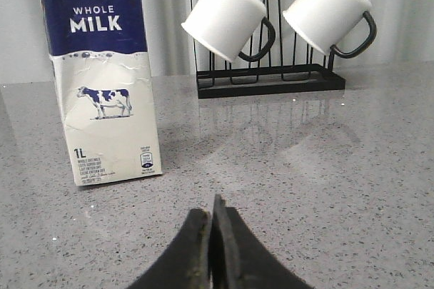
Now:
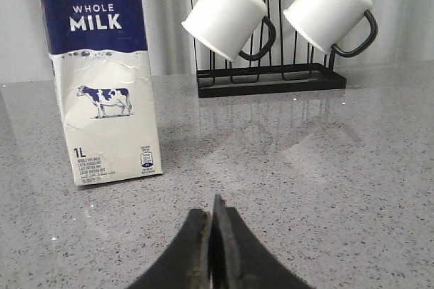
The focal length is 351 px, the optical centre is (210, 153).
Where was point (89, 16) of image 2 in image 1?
[89, 18]
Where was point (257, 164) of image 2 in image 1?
[256, 164]
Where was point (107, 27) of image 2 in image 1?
[107, 28]
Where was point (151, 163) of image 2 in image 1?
[151, 164]
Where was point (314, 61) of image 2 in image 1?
[313, 61]
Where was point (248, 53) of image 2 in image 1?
[247, 54]
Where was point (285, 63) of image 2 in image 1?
[284, 64]
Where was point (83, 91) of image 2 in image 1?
[84, 92]
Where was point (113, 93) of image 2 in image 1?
[113, 94]
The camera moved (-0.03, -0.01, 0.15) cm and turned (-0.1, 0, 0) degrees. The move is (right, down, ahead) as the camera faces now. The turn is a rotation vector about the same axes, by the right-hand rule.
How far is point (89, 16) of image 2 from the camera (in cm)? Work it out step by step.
Same point in image 1: (89, 18)
Lens distortion: small
Corrected for the turn = (89, 18) rotated by (0.1, 0, 0) degrees = (89, 17)
Disparity in y = 17 − 16 = 1 px, too small to triangulate
Depth ≈ 25.4 cm
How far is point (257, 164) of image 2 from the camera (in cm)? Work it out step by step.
Same point in image 1: (256, 164)
Lens distortion: small
Corrected for the turn = (256, 164) rotated by (0.1, 0, 0) degrees = (256, 163)
Disparity in x = 256 − 257 = -1 px, too small to triangulate
Depth ≈ 33.3 cm
